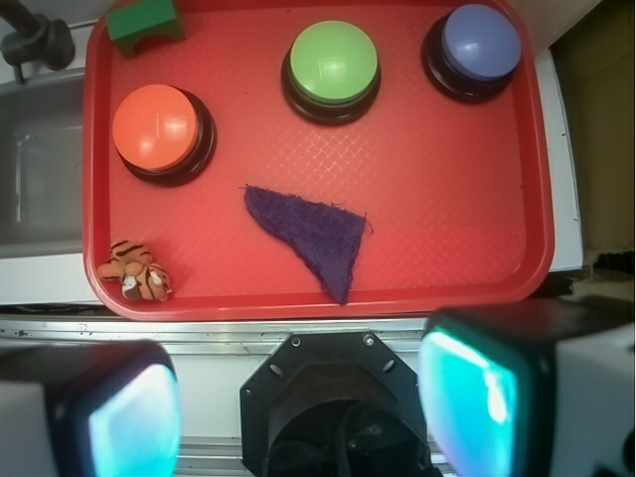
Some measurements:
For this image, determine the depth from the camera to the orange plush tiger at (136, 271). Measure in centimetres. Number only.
26.6
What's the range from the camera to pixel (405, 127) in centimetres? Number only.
29.7
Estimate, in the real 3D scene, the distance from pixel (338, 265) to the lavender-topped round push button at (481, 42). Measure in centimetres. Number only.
22.7
